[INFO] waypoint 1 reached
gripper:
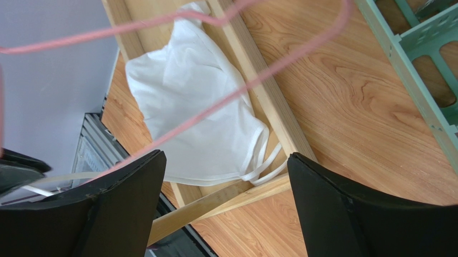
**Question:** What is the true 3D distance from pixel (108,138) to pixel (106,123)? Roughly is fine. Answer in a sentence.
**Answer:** My estimate is 42 mm.

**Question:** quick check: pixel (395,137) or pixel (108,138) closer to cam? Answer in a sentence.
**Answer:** The closer one is pixel (395,137).

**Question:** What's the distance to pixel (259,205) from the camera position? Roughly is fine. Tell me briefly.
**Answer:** Approximately 368 mm.

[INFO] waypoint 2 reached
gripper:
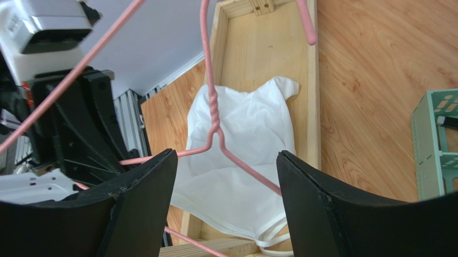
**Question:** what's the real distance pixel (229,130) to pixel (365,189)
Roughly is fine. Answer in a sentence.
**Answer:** It's about 255 mm.

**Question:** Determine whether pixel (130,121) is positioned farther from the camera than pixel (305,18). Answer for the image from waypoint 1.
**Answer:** yep

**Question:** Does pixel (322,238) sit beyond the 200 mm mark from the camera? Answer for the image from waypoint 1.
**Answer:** nope

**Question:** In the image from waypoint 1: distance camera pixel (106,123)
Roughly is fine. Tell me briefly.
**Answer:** Depth: 622 mm.

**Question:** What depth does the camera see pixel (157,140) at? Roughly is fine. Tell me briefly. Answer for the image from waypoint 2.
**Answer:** Somewhere near 592 mm.

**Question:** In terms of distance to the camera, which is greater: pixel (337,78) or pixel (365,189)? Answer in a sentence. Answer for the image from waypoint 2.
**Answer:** Pixel (337,78) is further.

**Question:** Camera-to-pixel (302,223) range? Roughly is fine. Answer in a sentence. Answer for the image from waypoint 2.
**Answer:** I'd estimate 97 mm.

